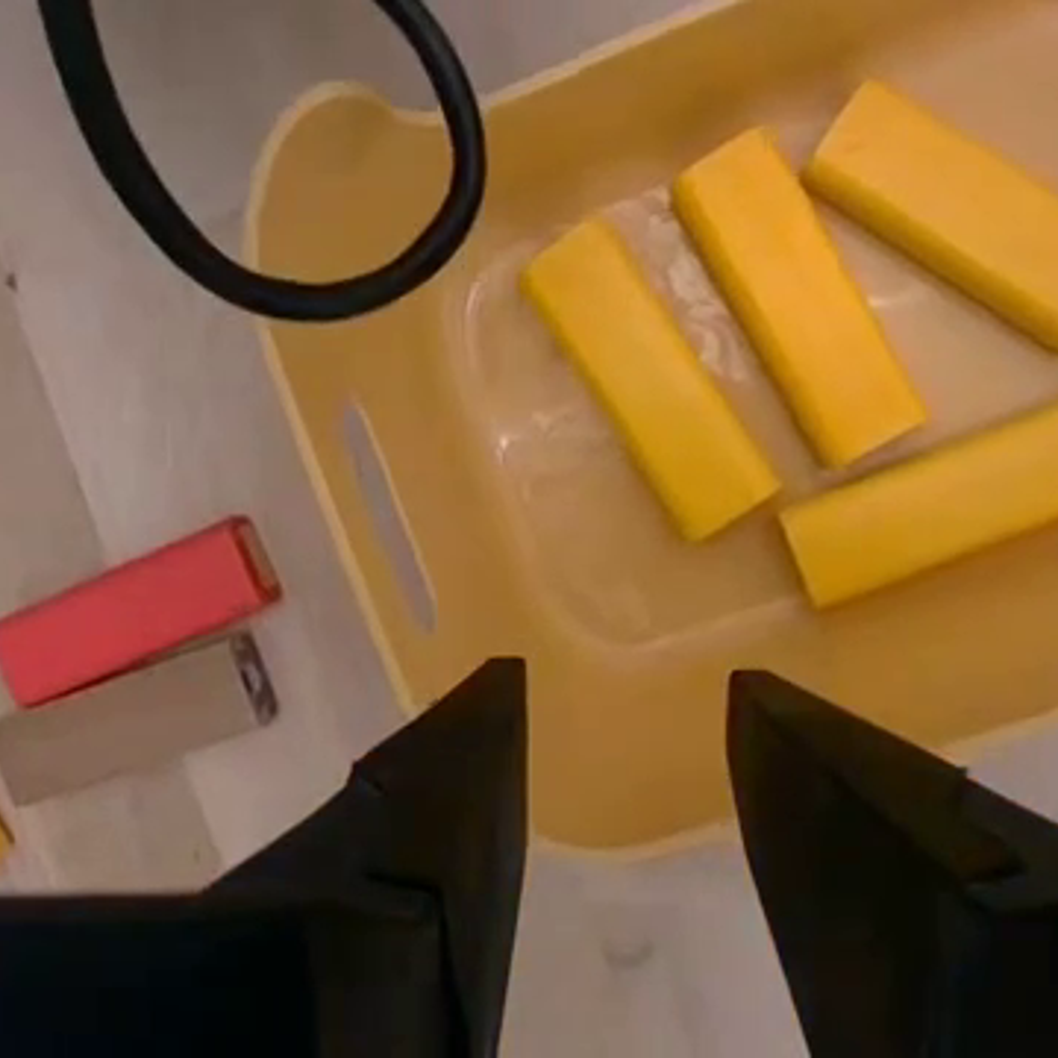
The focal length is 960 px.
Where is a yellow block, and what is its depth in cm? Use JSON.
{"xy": [915, 177], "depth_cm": 20.6}
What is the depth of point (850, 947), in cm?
7.5
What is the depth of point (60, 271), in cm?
25.1
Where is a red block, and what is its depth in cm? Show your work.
Pixel: (189, 589)
Edges: (115, 571), (152, 657)
Apparent size = sqrt((152 - 115)^2 + (657 - 571)^2) = 94 px
Actual size: about 2.4 cm
Distance from the camera = focal length * actual size / apparent size = 960 * 2.4 / 94 = 24.5 cm
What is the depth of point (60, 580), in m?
0.26
